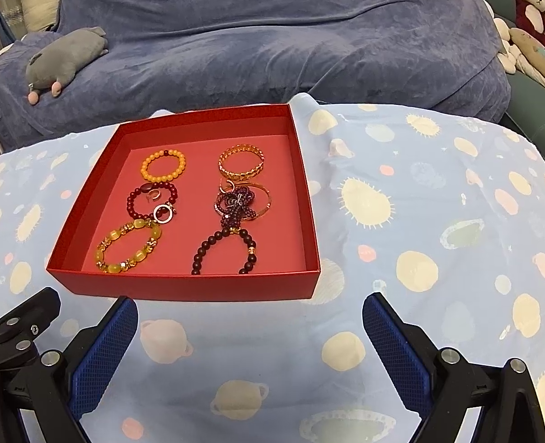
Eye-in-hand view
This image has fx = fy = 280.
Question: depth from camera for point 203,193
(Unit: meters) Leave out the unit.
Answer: 0.309

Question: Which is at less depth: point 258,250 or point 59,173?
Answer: point 258,250

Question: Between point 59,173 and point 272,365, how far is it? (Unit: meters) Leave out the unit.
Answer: 0.420

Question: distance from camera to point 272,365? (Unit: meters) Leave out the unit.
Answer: 0.195

